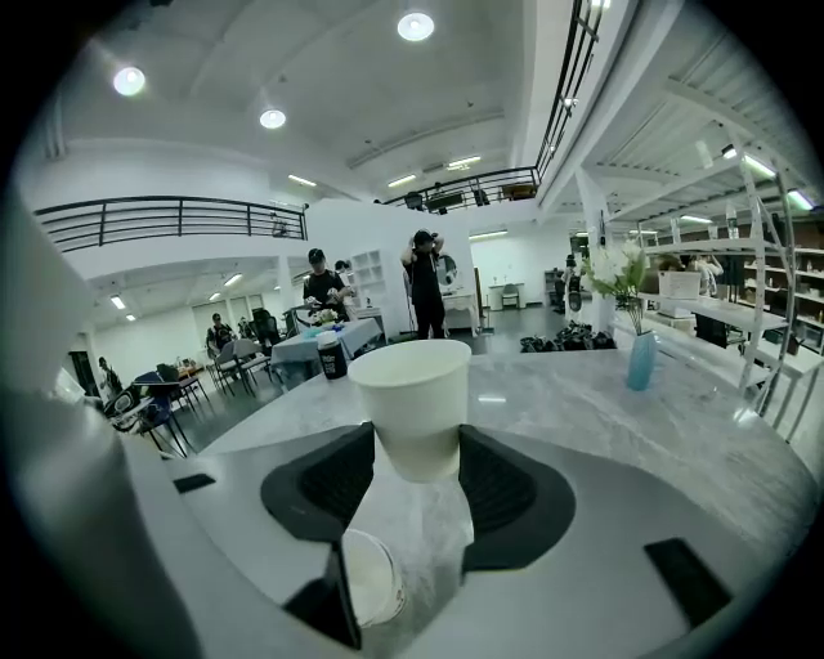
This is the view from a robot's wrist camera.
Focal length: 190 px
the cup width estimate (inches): 2.1
